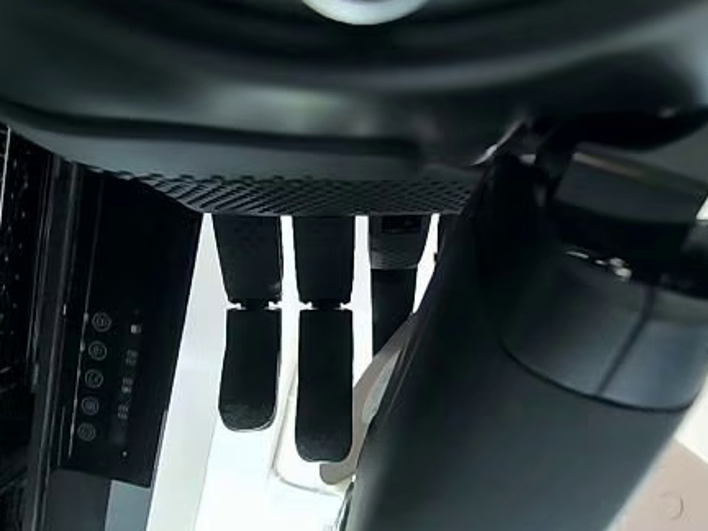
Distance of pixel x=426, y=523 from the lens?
Depth: 7.2 centimeters.

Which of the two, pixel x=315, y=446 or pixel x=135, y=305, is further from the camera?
Pixel x=135, y=305 is farther.

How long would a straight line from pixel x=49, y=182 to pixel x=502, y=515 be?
Close to 45.5 centimeters.

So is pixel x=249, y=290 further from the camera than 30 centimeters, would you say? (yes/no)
no

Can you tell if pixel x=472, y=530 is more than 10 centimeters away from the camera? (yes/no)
no

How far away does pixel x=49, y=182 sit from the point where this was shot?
I'd say 41.7 centimeters.

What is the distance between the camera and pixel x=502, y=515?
Around 6.6 centimeters.

